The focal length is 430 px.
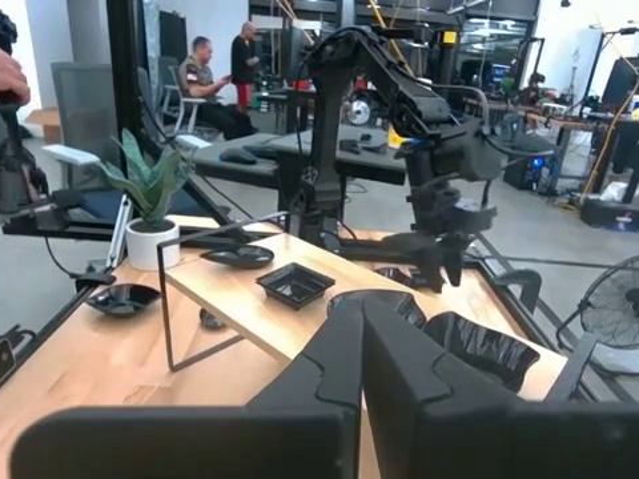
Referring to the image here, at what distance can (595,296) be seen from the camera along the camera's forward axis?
76.73 inches

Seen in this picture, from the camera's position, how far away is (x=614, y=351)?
2132 millimetres

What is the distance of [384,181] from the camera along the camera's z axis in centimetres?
118.2

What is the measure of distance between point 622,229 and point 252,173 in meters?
3.68

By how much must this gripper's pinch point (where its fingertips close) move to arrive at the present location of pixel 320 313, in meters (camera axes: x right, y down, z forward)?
(-0.010, 0.054, 0.320)

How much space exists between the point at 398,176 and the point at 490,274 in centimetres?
40.0

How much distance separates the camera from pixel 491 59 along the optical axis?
14.964 feet

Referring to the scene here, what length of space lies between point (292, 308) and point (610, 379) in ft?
6.85

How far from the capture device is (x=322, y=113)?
792 mm

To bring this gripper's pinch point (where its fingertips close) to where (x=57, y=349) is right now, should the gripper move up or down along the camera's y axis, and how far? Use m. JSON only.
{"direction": "down", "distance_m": 0.127}

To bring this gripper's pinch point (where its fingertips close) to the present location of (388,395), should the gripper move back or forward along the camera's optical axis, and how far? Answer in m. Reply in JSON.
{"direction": "back", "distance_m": 0.030}

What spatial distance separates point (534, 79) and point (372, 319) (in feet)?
16.96

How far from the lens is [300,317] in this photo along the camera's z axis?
0.42m

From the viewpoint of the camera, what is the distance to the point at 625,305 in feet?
6.32

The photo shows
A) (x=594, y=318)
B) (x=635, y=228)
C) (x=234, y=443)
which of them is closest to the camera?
(x=234, y=443)

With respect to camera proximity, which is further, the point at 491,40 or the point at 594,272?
the point at 491,40

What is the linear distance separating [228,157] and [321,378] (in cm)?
133.7

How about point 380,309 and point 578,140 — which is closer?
point 380,309

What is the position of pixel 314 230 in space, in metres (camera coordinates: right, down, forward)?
(-0.009, -0.018, 0.897)

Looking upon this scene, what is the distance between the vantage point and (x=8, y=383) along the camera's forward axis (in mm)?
509

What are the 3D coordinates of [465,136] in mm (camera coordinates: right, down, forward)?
(181, -128, 536)

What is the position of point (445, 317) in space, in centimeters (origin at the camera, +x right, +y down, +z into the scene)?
(11.2, 6.9, 38.3)

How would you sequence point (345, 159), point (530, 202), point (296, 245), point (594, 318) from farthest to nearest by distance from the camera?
point (530, 202) > point (594, 318) > point (345, 159) > point (296, 245)

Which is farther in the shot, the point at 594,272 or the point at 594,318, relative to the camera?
the point at 594,272

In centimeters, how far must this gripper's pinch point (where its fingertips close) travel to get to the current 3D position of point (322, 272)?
41.2

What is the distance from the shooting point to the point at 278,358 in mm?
379

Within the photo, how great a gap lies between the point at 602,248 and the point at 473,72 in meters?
2.36
